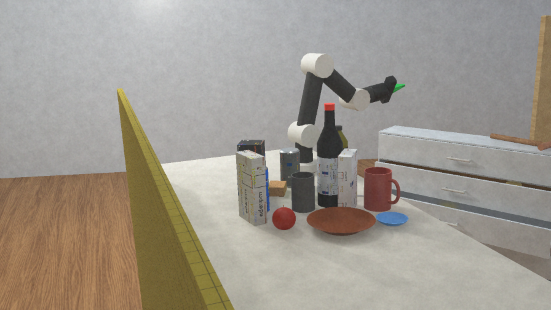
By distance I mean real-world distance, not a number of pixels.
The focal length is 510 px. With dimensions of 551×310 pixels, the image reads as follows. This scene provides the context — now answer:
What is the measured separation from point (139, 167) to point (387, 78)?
116.2 centimetres

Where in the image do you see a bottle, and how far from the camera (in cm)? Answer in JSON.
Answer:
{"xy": [328, 159], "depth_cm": 143.7}

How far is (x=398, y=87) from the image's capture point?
6.559 feet

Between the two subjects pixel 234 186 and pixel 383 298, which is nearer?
pixel 383 298

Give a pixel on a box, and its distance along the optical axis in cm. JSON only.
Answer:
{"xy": [277, 188], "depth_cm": 157.8}

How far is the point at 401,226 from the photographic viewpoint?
1.330 m

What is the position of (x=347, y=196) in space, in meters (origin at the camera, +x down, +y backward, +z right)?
(0.115, -1.404, 0.201)

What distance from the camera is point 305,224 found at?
4.465 ft

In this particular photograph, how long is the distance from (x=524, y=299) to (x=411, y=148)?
1580 millimetres

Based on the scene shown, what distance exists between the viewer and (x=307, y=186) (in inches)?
56.12

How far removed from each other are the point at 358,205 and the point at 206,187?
0.522 metres

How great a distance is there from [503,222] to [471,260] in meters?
1.181

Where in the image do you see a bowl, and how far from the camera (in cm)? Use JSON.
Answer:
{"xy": [392, 218], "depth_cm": 137.0}

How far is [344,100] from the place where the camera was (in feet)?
6.312

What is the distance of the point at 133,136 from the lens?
119.3 cm

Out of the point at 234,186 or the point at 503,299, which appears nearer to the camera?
the point at 503,299

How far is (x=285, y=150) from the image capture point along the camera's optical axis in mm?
1657

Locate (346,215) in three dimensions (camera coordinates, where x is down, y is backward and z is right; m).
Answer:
(0.167, -1.390, 0.195)

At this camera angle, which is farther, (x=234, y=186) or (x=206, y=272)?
(x=234, y=186)

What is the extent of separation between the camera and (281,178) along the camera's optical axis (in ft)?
5.488
